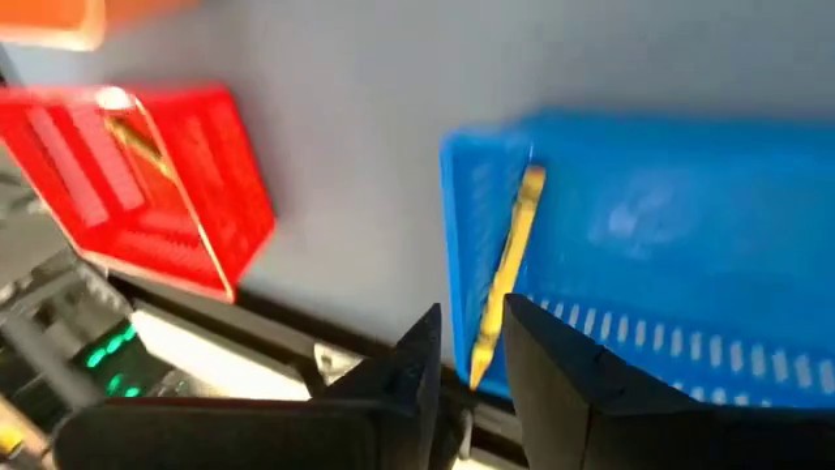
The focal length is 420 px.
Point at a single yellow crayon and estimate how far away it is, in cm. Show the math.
Position in the image: (506, 273)
Opposite edges: (472, 389), (537, 166)
Span in the image = √((537 − 472)² + (389 − 166)²) = 232 px
True span ≈ 9.7 cm
Distance = focal length × true span / span in the image = 420 × 9.7 / 232 = 17.6 cm
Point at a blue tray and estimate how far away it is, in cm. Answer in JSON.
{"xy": [679, 261], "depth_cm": 17.1}
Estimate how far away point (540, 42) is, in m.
0.153
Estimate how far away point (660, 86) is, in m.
0.144
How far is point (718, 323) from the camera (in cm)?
17.6
